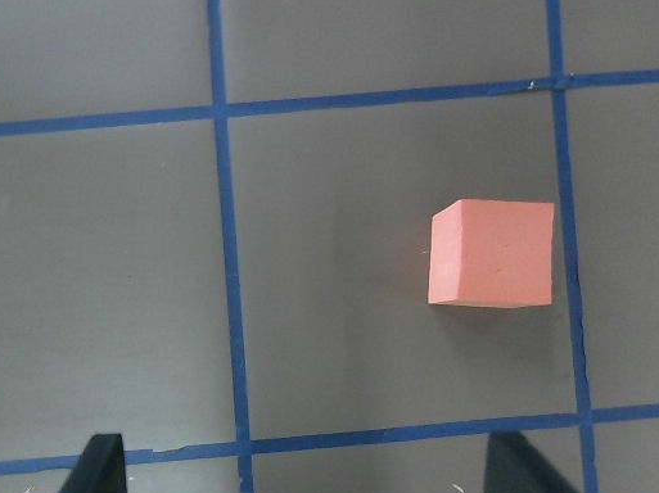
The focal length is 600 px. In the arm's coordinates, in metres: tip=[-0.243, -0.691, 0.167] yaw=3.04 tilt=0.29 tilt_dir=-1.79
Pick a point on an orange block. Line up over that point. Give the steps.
Orange block: pixel (491, 247)
Spot straight below the gripper: (274, 387)
Gap right in the picture ≈ 0.135 m
Gap up in the picture ≈ 0.089 m
Picture right, in the arm's axes = (cos(yaw), sin(yaw)) = (cos(3.04), sin(3.04)) = (-0.995, 0.101)
Picture up, in the arm's axes = (-sin(yaw), cos(yaw)) = (-0.101, -0.995)
Move = gap right * picture right + gap up * picture up = 0.135 * (-0.995, 0.101) + 0.089 * (-0.101, -0.995) = (-0.143, -0.075) m
Target = tip + move = (-0.243, -0.691) + (-0.143, -0.075) = (-0.386, -0.766) m
Distance to move = sqrt((-0.143)^2 + (-0.075)^2) = 0.161 m
Lined up before the move (within 0.02 m)? 0.161 >= 0.02, so no
